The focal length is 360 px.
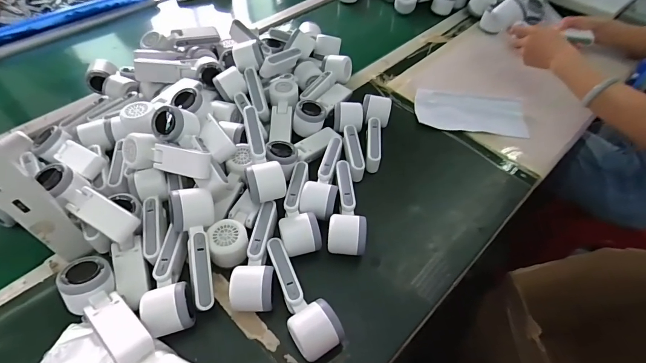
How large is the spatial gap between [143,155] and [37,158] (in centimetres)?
22.1

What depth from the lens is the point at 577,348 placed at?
3.253 ft

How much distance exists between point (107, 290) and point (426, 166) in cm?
53.3

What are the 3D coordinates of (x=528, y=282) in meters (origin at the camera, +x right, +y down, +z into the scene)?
(0.622, 0.304, 1.077)

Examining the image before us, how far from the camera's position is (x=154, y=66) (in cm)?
69.7

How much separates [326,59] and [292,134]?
0.687ft

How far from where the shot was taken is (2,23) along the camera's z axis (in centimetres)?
92.6

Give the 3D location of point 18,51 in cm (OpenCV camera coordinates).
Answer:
(-76.3, -32.5, 89.4)

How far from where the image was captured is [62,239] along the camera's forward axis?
0.485 metres

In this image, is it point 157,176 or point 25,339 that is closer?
point 25,339

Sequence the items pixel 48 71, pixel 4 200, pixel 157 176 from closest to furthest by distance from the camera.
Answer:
1. pixel 4 200
2. pixel 157 176
3. pixel 48 71

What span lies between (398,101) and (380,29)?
1.356ft

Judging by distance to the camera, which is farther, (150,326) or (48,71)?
(48,71)

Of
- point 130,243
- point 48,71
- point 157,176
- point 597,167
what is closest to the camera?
point 130,243

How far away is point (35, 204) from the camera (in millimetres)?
438

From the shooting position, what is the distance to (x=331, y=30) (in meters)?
1.148

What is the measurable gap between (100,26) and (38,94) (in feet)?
0.812

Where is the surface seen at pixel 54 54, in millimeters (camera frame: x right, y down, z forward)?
(-712, -338, 947)

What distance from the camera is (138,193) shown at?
1.822 feet

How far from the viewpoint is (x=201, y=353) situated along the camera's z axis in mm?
457

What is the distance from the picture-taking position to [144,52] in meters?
0.733

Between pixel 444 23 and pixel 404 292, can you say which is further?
pixel 444 23

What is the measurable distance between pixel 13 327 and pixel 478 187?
26.87 inches
